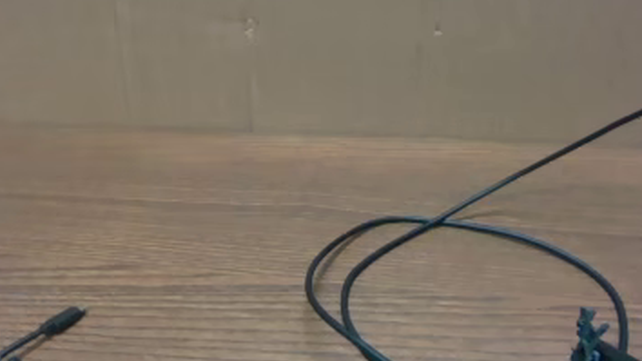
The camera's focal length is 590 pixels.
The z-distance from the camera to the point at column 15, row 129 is 0.686 m.
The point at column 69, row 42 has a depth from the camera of 0.646 m.
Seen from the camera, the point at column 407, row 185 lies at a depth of 0.541 m.
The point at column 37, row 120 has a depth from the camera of 0.694 m.
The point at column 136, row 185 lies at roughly 0.551 m from the camera.
